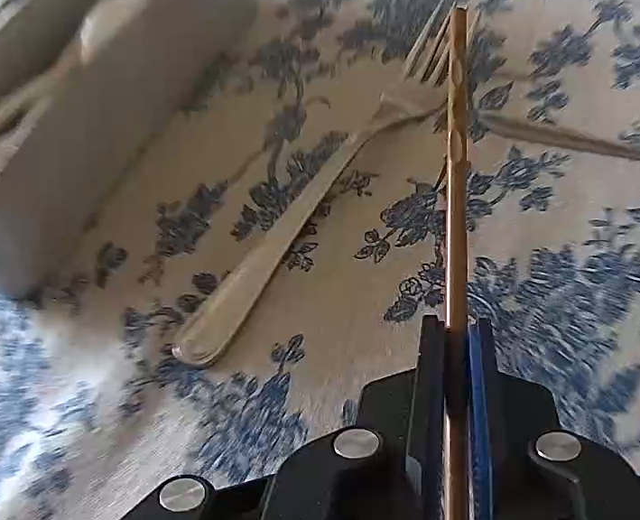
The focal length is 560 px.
The distance between the lens and the spot at pixel (310, 312) is 18.2 cm.
Along the camera's viewing axis, the spot at pixel (257, 397) is 17.2 cm out.
The distance from the camera to the spot at pixel (153, 442) comes out to 17.3 cm.
Measured in 3D, the distance from the spot at pixel (582, 373) to the spot at pixel (319, 403) is 7.8 cm.
From where the picture was taken, the spot at pixel (582, 373) is about 14.6 cm away.
The 3D distance between the spot at pixel (302, 219) and the spot at pixel (153, 442) comes to 9.3 cm.
Taking depth into account, the spot at pixel (310, 312) and the spot at pixel (565, 260) are 8.4 cm apart.
Of the spot at pixel (319, 403) and the spot at pixel (302, 219), the lower depth value goes to the spot at pixel (319, 403).
